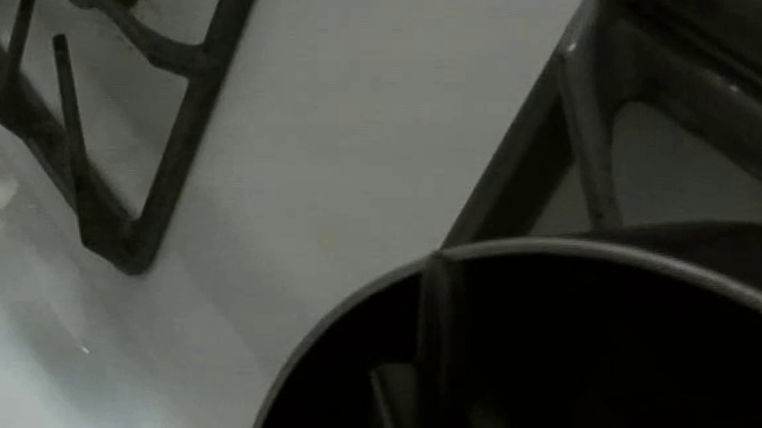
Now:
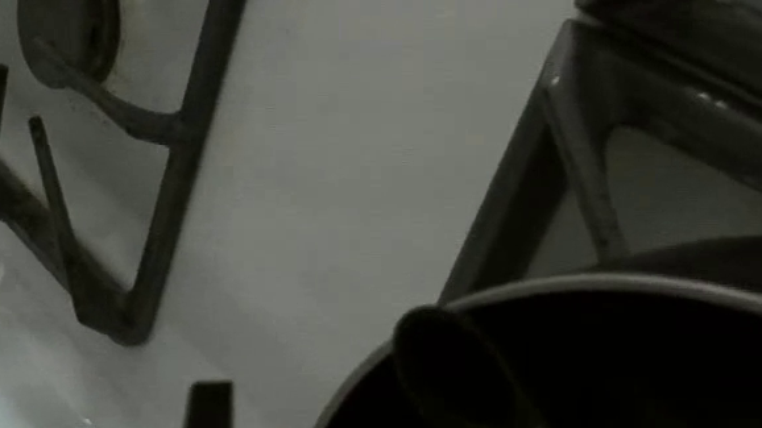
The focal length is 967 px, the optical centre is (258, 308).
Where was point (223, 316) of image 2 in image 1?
[224, 254]
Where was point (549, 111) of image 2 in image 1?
[562, 78]
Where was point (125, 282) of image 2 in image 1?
[133, 210]
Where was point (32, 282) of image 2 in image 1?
[42, 201]
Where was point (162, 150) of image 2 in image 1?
[182, 81]
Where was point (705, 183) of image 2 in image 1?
[710, 167]
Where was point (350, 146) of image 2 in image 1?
[365, 95]
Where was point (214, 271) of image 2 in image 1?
[219, 209]
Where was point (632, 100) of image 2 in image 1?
[647, 75]
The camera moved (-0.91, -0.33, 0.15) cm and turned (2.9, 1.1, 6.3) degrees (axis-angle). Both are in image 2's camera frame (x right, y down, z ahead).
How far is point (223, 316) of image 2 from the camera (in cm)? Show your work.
Same point in image 1: (224, 254)
Lens distortion: small
Without the rotation = (224, 254) rotated by (-2.9, -1.1, -6.3) degrees = (202, 308)
Shift in x = 202 - 223 = -21 px
Pixels from centre = 202 - 258 = -56 px
Depth = (focal length * move right - pixels from centre * move ahead) / shift = (967 * (-0.91) - (-56) * 0.15) / (-21) = (-879.97 - (-8.4)) / (-21) = -871.57 / (-21) = 41.5 cm
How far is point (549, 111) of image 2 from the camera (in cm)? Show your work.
Same point in image 1: (562, 78)
Lens distortion: small
Without the rotation = (562, 78) rotated by (-2.9, -1.1, -6.3) degrees = (515, 100)
Shift in x = 515 - 549 = -34 px
Pixels from centre = 515 - 258 = 257 px
Depth = (focal length * move right - pixels from centre * move ahead) / shift = (967 * (-0.91) - 257 * 0.15) / (-34) = (-879.97 - 38.55) / (-34) = -918.52 / (-34) = 27.0 cm
